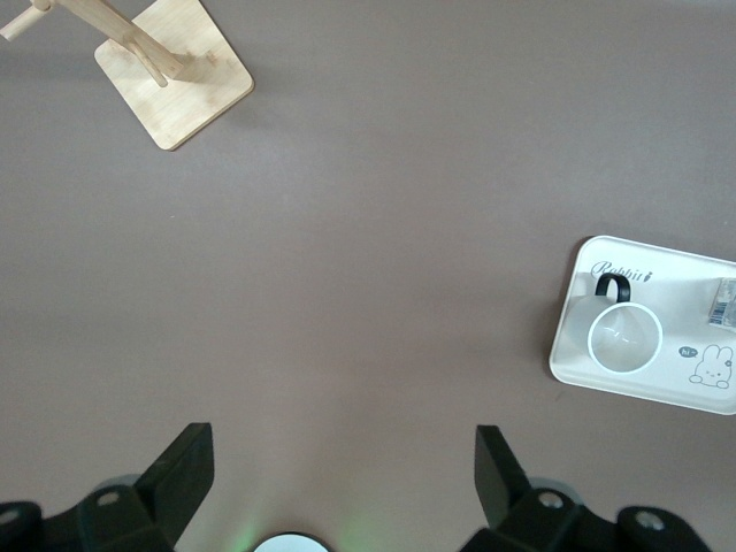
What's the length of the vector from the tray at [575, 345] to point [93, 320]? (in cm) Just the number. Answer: 71.2
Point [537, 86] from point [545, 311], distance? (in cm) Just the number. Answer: 31.3
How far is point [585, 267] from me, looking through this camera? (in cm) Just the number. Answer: 63.5
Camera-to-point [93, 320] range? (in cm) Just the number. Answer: 65.8
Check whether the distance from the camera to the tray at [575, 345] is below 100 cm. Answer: yes
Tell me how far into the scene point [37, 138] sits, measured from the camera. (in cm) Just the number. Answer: 62.4
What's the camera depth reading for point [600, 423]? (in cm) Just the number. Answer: 66.9
